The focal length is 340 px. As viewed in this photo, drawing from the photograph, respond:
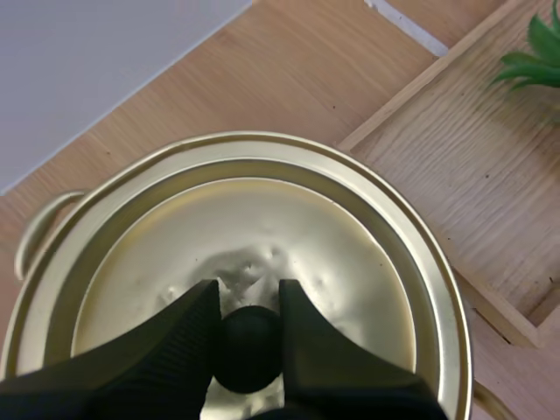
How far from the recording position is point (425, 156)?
0.752 ft

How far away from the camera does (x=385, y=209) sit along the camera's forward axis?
14.2cm

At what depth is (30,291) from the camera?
12.4 centimetres

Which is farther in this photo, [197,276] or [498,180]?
[498,180]

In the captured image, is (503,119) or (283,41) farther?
(283,41)

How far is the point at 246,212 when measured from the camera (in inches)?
5.78

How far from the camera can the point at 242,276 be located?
14.1 cm

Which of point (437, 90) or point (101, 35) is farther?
point (101, 35)

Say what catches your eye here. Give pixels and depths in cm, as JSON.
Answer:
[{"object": "shiny gold metal lid", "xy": [262, 218], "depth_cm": 14.7}, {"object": "round black knob", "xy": [249, 353], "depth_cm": 11.1}, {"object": "loop handle", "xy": [39, 229], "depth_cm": 14.4}]

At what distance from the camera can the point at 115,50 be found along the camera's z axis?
0.901 feet

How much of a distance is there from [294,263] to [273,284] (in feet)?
0.040

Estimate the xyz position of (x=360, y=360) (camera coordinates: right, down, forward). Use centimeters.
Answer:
(1.4, 2.9, 6.6)

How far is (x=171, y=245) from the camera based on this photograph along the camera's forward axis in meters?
0.143

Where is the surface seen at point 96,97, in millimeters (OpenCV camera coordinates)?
(-148, -87, 263)

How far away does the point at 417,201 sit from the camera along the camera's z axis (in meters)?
0.221

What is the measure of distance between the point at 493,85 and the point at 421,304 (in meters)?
0.190

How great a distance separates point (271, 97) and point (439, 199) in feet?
0.459

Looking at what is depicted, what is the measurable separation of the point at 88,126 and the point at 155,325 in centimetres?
22.4
